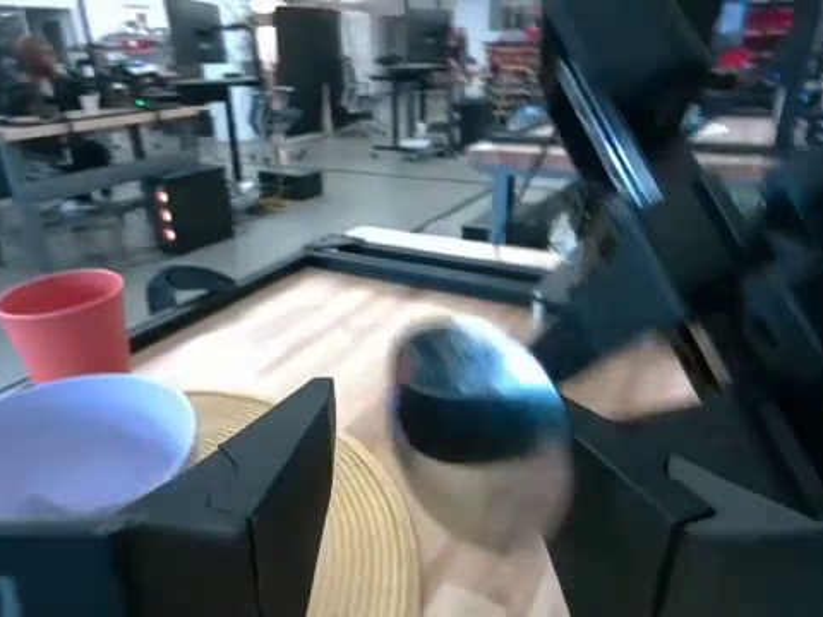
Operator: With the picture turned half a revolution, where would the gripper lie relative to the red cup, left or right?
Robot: left
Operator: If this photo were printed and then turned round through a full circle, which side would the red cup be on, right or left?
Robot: left
